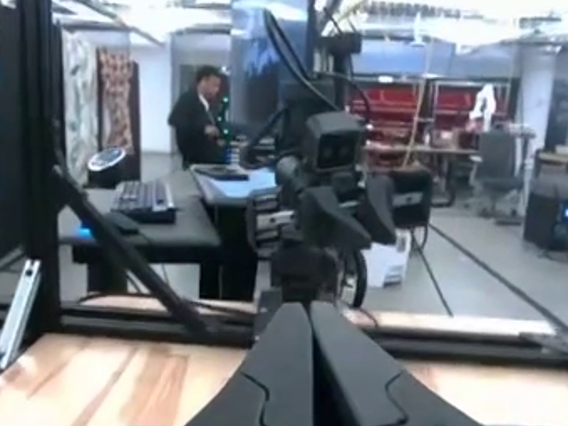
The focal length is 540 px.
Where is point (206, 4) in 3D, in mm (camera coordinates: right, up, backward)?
(-681, 1812, -4778)

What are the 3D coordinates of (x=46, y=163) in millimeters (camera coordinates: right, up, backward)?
(-318, 66, -706)

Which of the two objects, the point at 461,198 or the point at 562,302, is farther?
the point at 461,198

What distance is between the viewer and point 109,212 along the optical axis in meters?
1.151

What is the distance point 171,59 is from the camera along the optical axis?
5042 mm

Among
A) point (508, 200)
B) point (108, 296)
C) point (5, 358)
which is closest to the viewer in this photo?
point (5, 358)

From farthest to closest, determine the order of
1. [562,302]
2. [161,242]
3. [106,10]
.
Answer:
[106,10] → [562,302] → [161,242]

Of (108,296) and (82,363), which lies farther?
(108,296)

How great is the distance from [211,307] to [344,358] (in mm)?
804

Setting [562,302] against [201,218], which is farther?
[562,302]

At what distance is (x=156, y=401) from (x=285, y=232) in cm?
24.6

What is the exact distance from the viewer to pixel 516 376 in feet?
2.338

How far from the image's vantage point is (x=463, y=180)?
5462 millimetres

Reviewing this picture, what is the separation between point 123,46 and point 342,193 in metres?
5.000

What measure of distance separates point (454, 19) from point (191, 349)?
5.007 m

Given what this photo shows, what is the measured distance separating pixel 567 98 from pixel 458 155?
1042 mm

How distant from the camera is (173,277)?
109.0 centimetres

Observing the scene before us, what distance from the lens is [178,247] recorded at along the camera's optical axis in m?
1.082

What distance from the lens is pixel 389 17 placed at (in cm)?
508.3

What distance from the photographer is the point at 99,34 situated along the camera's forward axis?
4879mm

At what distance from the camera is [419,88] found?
518.4 cm

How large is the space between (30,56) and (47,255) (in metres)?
0.264

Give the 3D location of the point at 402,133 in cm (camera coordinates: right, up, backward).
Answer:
(112.6, 75.5, -534.5)
